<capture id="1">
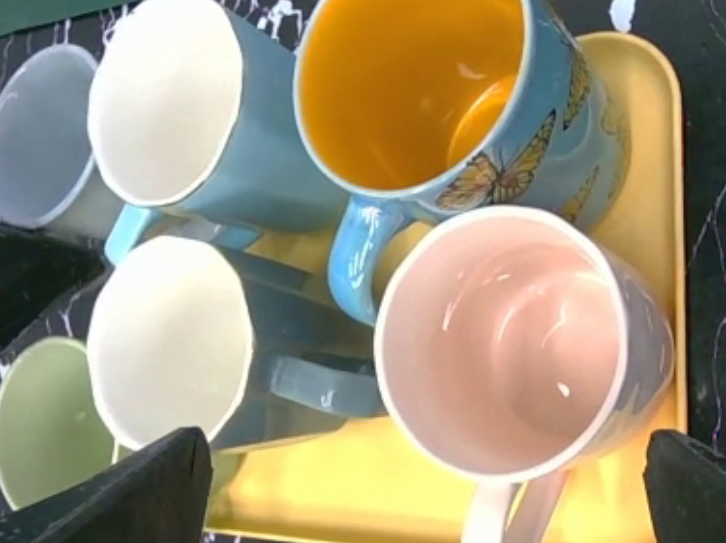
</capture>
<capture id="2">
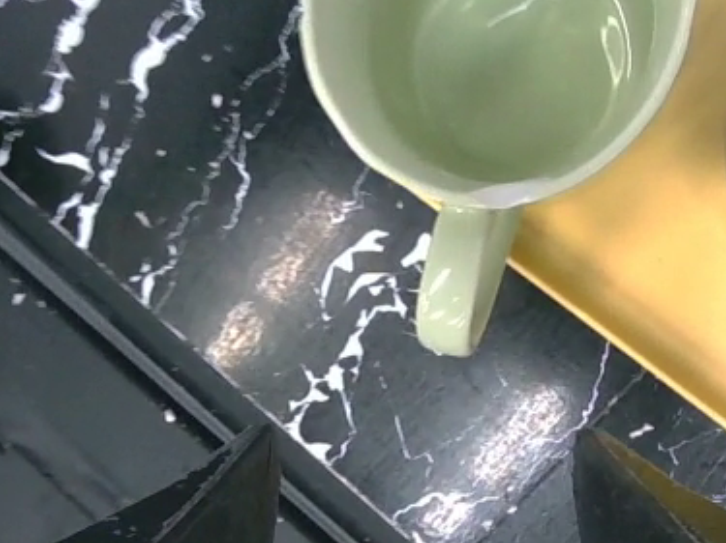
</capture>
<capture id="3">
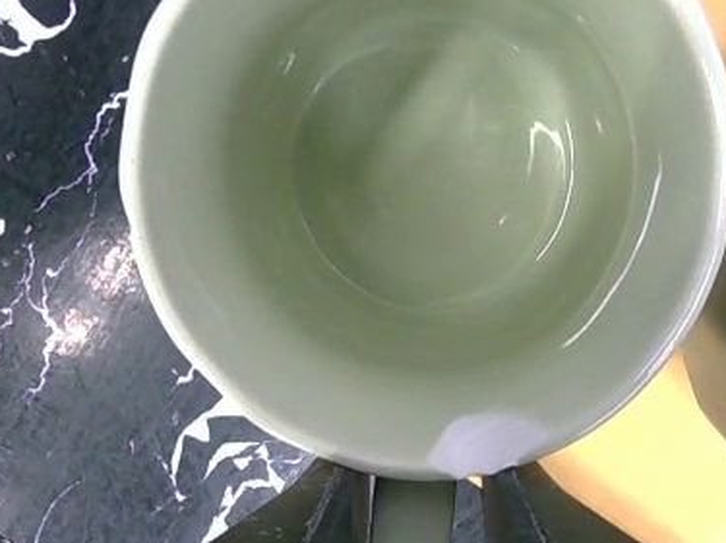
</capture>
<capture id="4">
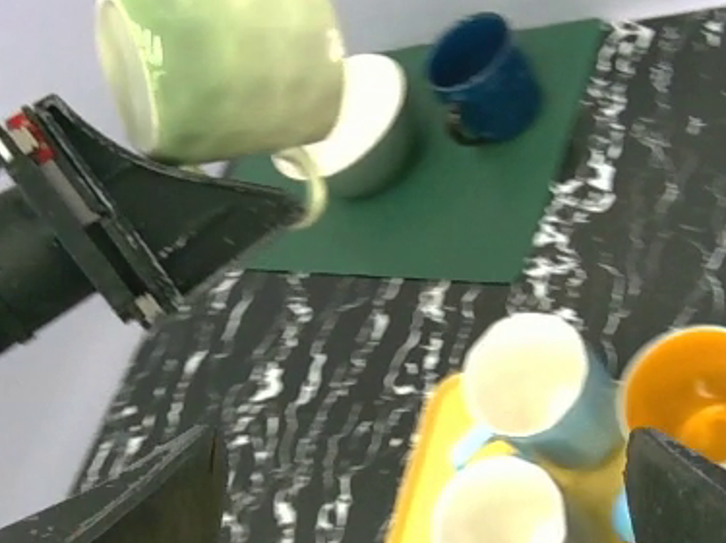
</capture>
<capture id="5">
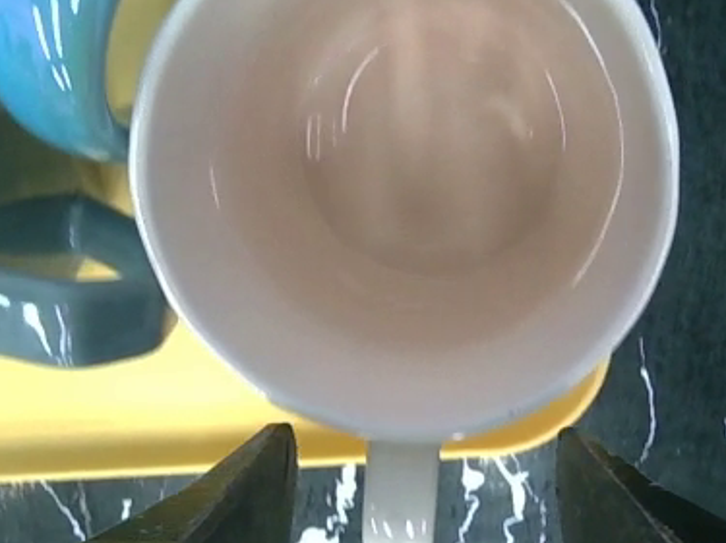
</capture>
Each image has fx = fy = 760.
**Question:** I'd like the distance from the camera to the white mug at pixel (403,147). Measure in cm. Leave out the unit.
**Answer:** 20.2

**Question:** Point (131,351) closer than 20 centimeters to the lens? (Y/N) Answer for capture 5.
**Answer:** Y.

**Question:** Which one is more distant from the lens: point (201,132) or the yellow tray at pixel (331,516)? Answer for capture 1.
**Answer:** yellow tray at pixel (331,516)

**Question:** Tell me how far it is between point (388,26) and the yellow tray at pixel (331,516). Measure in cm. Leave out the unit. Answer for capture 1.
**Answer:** 22.3

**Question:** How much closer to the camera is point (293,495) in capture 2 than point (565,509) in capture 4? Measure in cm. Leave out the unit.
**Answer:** 10.5

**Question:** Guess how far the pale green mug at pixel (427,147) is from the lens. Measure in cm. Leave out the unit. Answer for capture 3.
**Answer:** 15.4

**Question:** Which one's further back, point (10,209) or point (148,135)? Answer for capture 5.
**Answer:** point (10,209)

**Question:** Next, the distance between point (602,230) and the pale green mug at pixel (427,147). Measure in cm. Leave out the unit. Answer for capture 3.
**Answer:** 4.0

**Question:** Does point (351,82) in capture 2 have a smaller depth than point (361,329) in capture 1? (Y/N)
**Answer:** Y.

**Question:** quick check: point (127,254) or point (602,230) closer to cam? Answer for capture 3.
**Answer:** point (602,230)

